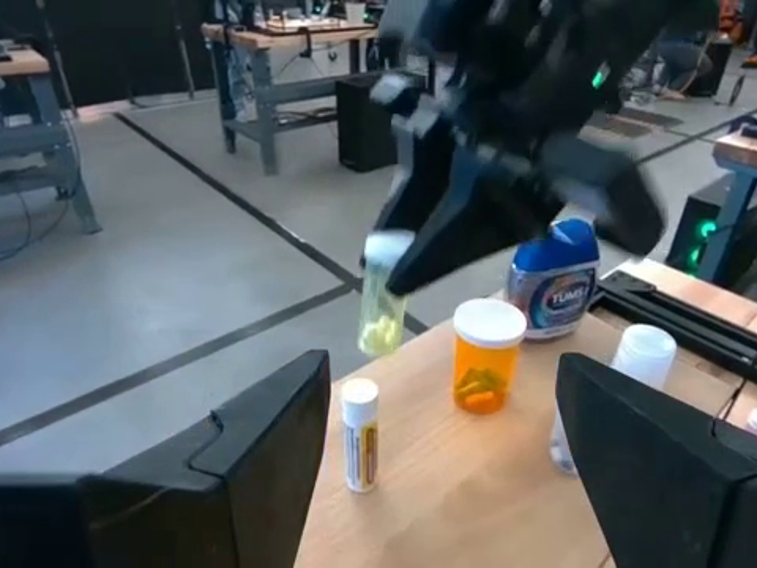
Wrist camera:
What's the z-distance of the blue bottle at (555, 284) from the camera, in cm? 37.7
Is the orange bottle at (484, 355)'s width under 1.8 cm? no
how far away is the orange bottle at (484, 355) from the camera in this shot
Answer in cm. 31.9
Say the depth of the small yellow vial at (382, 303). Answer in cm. 25.5
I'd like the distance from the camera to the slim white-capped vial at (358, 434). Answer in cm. 26.2
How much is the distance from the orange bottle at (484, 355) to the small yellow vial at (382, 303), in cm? 9.5
